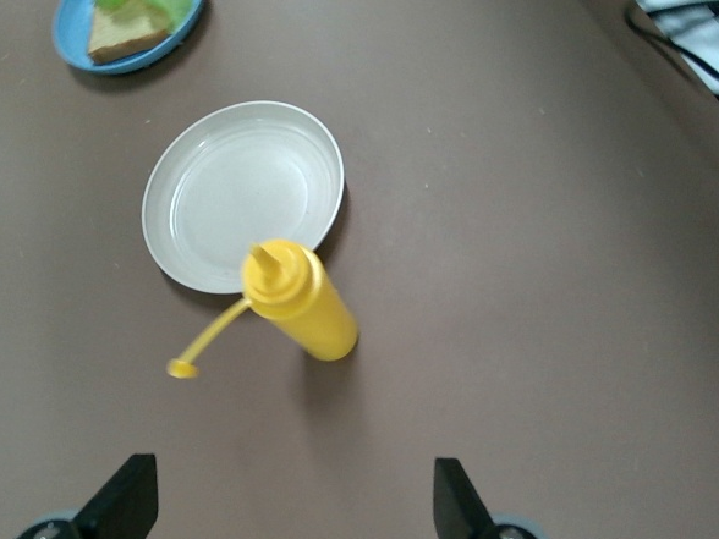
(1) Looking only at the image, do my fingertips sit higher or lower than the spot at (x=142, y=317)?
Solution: lower
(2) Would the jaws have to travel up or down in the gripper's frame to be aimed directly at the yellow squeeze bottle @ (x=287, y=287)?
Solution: up
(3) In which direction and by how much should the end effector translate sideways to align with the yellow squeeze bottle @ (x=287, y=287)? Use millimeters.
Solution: left: 11 mm
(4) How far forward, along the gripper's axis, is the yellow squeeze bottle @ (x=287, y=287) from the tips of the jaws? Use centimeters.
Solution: 9.8 cm
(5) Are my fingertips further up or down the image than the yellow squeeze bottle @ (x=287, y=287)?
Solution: down
